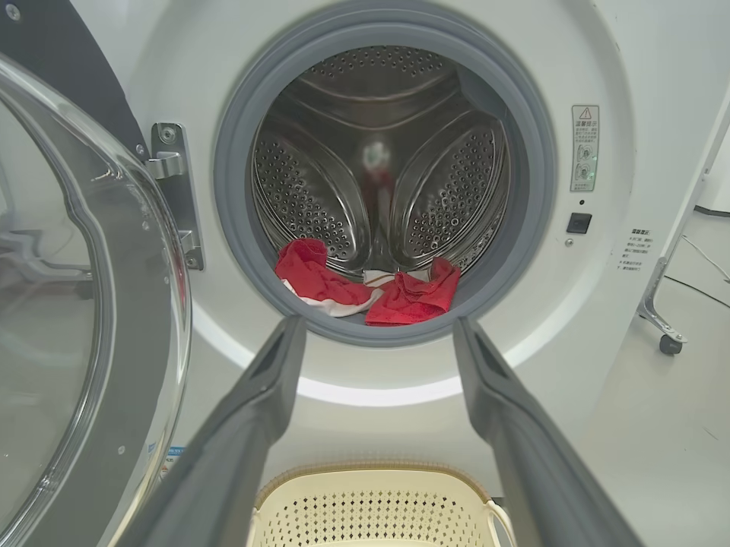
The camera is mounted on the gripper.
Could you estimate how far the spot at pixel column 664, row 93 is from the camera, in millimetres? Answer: 283 millimetres
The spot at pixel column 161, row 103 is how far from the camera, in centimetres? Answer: 30.4 centimetres
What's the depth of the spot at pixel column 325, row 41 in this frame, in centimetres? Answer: 29.2 centimetres
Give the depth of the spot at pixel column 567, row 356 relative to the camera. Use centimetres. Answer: 40.3 centimetres
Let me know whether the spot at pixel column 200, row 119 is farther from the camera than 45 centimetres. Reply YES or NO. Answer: NO
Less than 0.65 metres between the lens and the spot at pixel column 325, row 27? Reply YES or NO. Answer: YES
